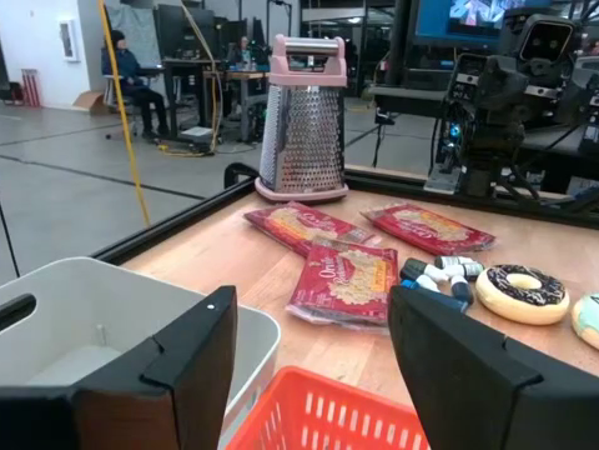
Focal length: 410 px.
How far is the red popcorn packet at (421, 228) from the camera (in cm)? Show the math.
True span ≈ 16.9 cm
Edges: (370, 208), (479, 251)
Span in pixels = √((479 − 370)² + (251 − 208)²) = 117 px
Distance = focal length × true span ÷ span in pixels = 410 × 16.9 ÷ 117 = 59.2 cm
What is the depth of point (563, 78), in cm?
47.6
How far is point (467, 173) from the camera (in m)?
0.68
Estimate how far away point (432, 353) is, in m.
0.08
